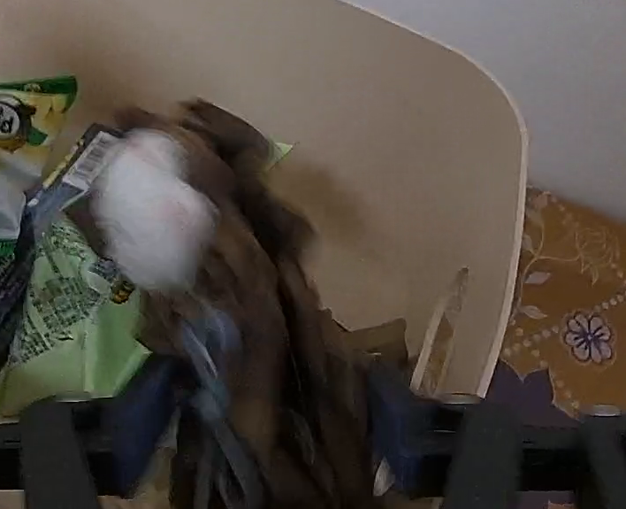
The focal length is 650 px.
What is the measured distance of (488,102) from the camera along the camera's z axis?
0.692 feet

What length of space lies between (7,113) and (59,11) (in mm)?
50

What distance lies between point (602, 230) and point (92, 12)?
0.286 m

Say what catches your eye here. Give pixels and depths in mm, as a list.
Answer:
- patterned box (600, 303): 318 mm

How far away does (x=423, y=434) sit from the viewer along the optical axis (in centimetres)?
9.7

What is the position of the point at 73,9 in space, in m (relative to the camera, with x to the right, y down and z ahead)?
(-0.101, -0.103, 0.253)

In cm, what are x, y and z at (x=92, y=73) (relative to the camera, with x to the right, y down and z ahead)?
(-9.8, -7.9, 27.4)

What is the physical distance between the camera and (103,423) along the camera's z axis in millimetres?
90

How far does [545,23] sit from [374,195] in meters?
0.115

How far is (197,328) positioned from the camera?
0.120 m

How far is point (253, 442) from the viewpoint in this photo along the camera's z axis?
117 millimetres

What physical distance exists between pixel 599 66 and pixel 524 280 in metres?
0.110

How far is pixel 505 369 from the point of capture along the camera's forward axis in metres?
0.285

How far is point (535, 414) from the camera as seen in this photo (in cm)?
27.4

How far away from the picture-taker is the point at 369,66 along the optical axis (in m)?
0.229
